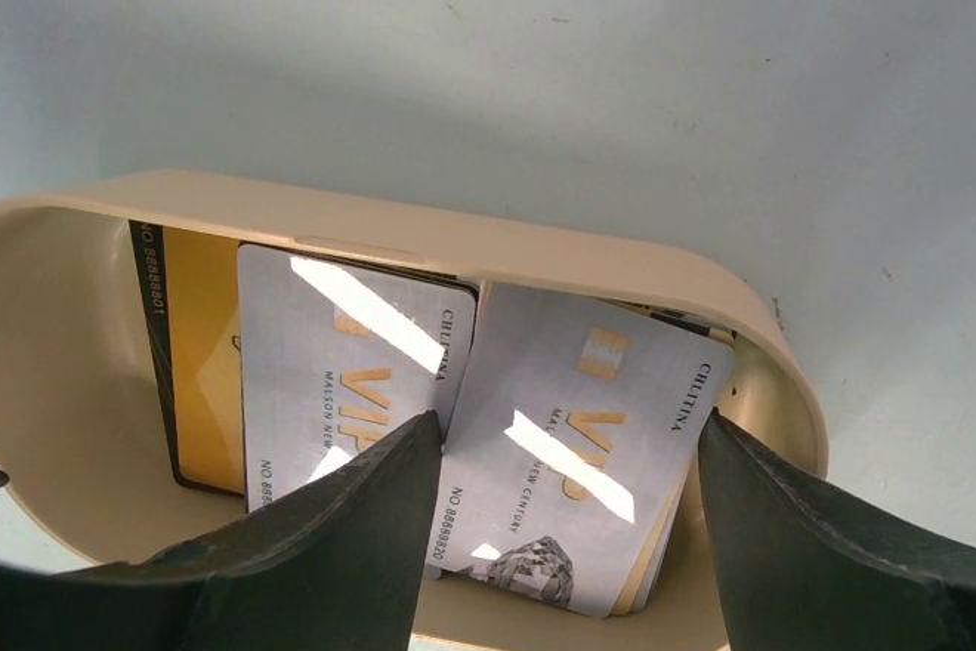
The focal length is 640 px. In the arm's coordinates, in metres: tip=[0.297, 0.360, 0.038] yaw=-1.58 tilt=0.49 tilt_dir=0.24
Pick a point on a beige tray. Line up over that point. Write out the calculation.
Beige tray: pixel (45, 326)
Going straight down, the gripper lands at: (568, 427)
Offset right in the image: about -0.133 m
Offset up in the image: about 0.019 m
Image right, in the arm's axes = (cos(yaw), sin(yaw)) = (cos(-1.58), sin(-1.58)) = (-0.009, -1.000)
Image up, in the arm's axes = (-sin(yaw), cos(yaw)) = (1.000, -0.009)
Move = offset right * image right + offset up * image up = -0.133 * (-0.009, -1.000) + 0.019 * (1.000, -0.009) = (0.020, 0.133) m
Goal = tip + move = (0.297, 0.360) + (0.020, 0.133) = (0.317, 0.493) m
Length of the move = sqrt(0.020^2 + 0.133^2) = 0.134 m
Lined up before moving (within 0.02 m)? 0.134 >= 0.02, so no
